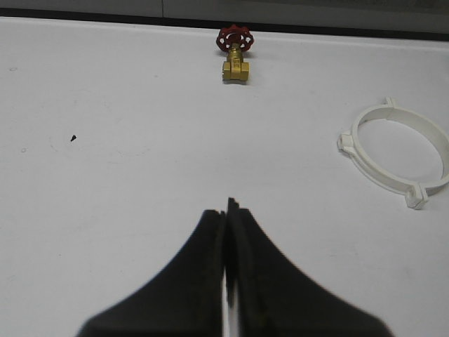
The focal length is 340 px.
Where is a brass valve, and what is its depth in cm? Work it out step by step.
Pixel: (234, 40)
Edges: (232, 79), (236, 26)
Apparent size = sqrt((236 - 232)^2 + (79 - 26)^2) = 53 px
Real size: about 7.4 cm
Depth = focal length * real size / apparent size = 340 * 7.4 / 53 = 47.5 cm
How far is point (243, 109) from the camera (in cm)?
44.1
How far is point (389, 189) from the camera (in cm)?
37.8
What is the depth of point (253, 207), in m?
0.357
